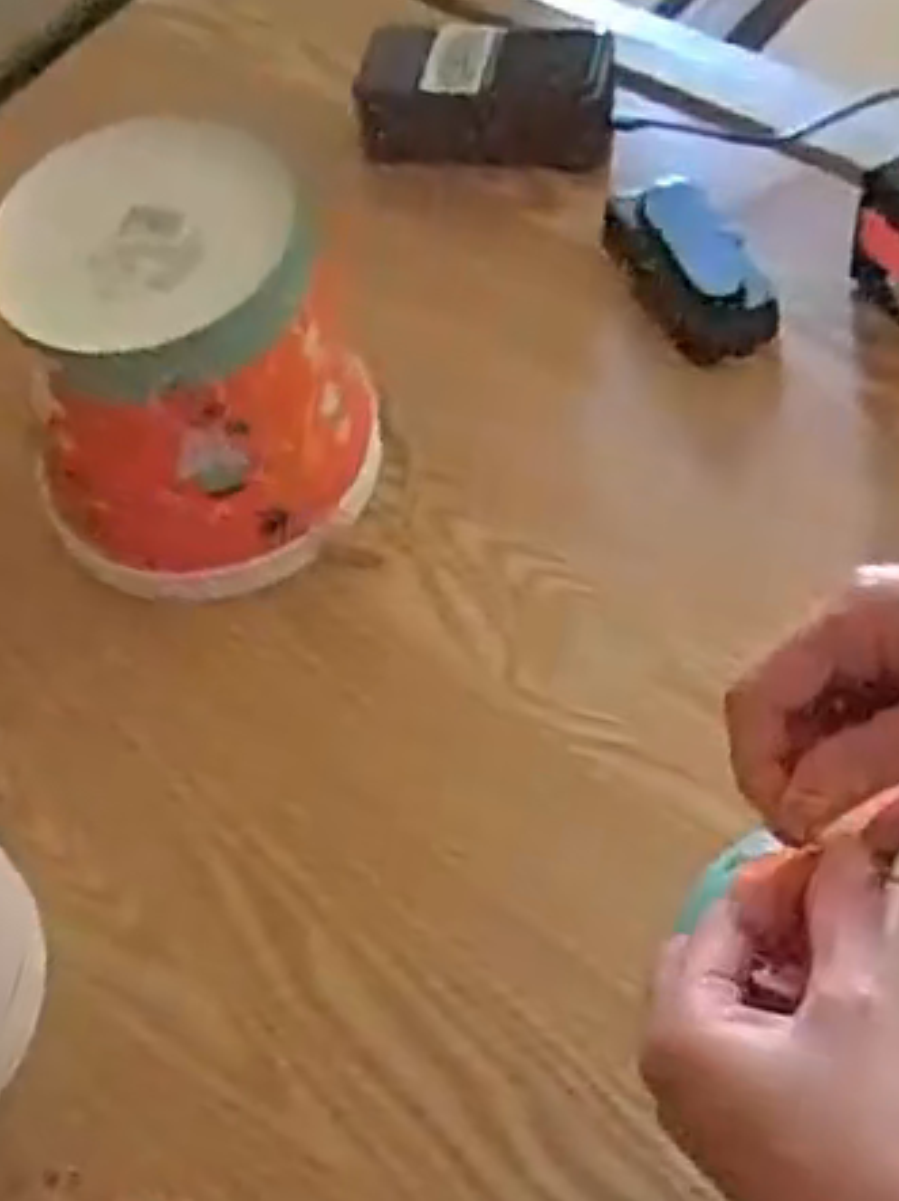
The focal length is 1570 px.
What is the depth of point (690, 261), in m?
0.747
